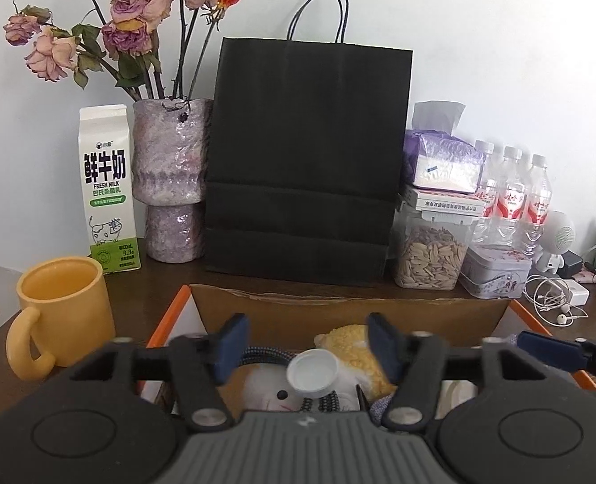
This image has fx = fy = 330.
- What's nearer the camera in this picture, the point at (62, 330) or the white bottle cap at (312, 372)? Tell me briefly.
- Pretty sure it's the white bottle cap at (312, 372).
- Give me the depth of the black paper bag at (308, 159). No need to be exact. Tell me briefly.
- Around 42 cm.
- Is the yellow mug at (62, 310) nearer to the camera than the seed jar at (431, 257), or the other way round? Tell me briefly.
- That's the yellow mug.
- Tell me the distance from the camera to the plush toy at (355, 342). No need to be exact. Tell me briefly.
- 25 cm, roughly.
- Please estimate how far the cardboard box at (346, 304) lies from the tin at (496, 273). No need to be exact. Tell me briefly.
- Roughly 28 cm in a straight line.
